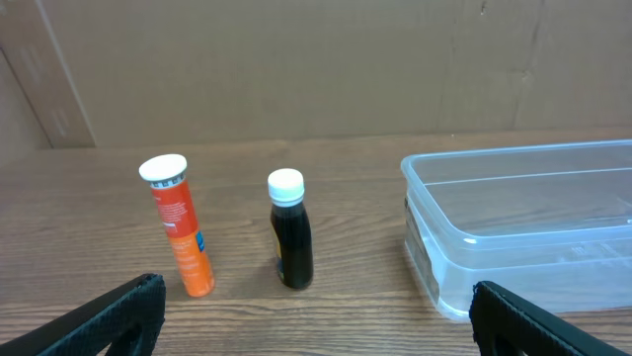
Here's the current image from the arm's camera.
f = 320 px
In the frame, the orange bottle at 161,171 relative to the container at 518,212 is on the left.
the depth move for the orange bottle at 161,171 to reach the container at 518,212, relative to the camera, is farther
If the dark bottle at 288,216 were picked up and set down at the orange bottle at 161,171, it would have traveled across the image to the left.
